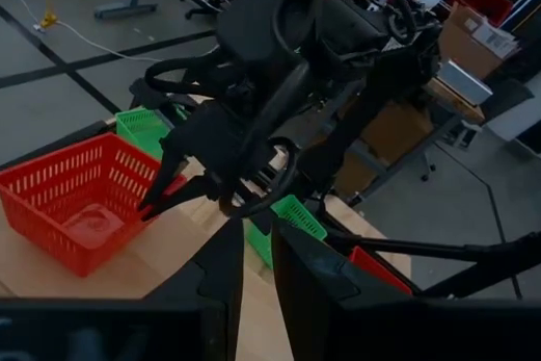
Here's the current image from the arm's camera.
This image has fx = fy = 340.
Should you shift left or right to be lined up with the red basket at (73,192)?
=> left
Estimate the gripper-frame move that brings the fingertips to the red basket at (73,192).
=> left 7.2 inches, then down 3.4 inches, then forward 9.6 inches
